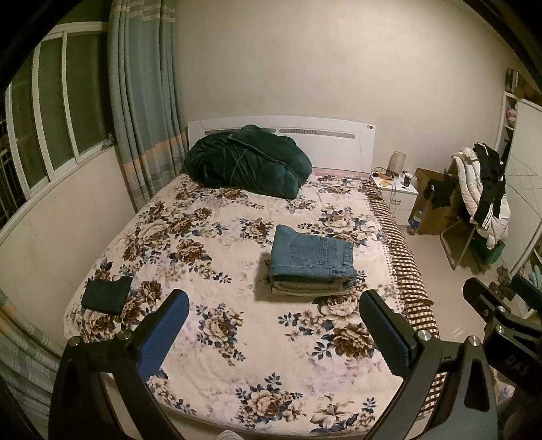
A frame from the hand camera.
I'd like the distance from the camera to the point at (239, 139). (Unit: metres)
1.53

In this picture, how far from the camera is the point at (205, 127)? (Unit: metres)
1.87

Compute the depth of the point at (159, 132) in camera coordinates. (Unit: metres)
1.55

How far does the point at (312, 157) lie from the point of view of this shot? (Unit: metres)
1.92

What's the range from the camera to the point at (192, 99)? (Unit: metres)
1.71

